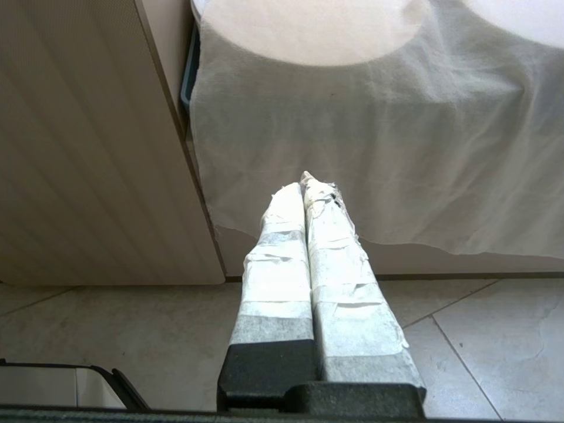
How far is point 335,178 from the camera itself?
0.427 meters

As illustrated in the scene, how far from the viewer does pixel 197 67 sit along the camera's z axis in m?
0.373

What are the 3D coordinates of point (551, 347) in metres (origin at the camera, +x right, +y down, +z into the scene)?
(0.469, 0.237, 0.658)

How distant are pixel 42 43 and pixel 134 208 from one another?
8.96 inches

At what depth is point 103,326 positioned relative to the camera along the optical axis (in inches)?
26.81

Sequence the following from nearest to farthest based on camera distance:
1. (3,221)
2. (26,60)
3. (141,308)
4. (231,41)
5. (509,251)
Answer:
(26,60) < (231,41) < (3,221) < (509,251) < (141,308)

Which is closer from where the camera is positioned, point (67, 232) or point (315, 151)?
point (315, 151)

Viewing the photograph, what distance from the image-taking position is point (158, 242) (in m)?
0.539

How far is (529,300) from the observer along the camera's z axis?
70.3 centimetres

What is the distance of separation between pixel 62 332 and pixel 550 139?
2.617ft

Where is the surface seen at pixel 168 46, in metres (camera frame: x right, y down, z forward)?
(-0.097, -0.141, 0.317)

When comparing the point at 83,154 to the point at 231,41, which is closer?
the point at 231,41

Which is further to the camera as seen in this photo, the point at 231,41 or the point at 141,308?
the point at 141,308

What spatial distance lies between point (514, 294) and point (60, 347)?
2.770ft

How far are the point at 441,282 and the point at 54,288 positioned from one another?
752 mm

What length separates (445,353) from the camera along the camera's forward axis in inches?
25.68

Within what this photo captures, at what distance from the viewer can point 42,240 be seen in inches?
20.93

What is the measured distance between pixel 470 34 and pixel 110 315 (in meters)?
0.705

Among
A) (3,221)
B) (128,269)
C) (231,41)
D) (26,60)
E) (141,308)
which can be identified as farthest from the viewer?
(141,308)

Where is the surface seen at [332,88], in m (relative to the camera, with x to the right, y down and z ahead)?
(0.044, -0.111, 0.340)

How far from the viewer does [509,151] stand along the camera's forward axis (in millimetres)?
395

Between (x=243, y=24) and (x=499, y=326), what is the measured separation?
65.6cm

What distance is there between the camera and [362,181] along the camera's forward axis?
429 millimetres
